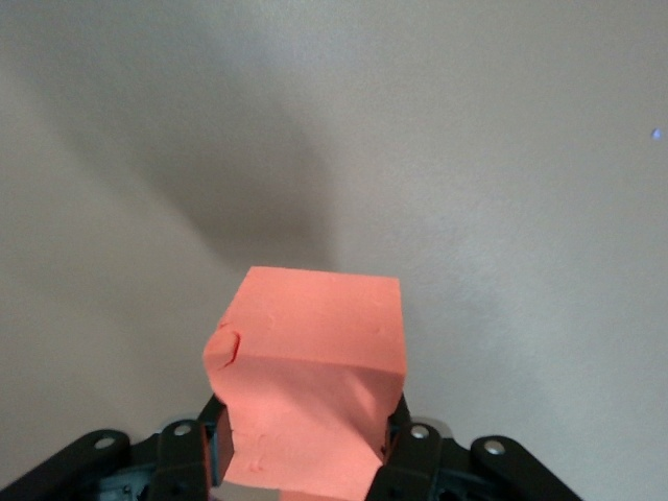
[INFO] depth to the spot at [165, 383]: 11 in
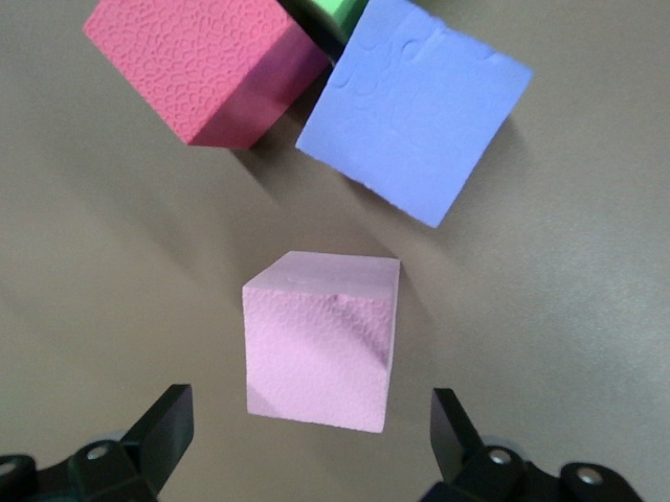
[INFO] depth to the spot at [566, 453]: 9 in
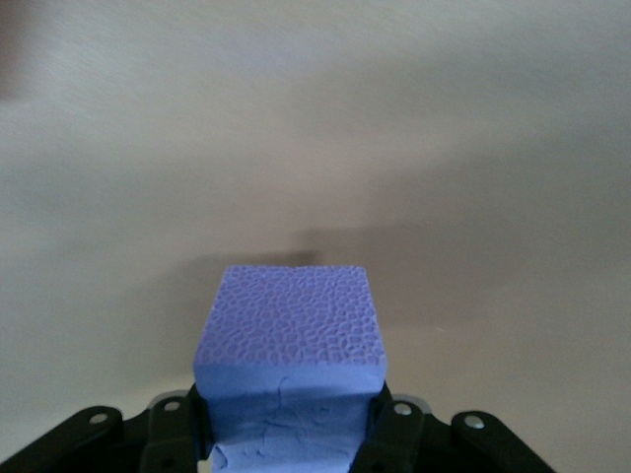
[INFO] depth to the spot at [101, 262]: 8 in
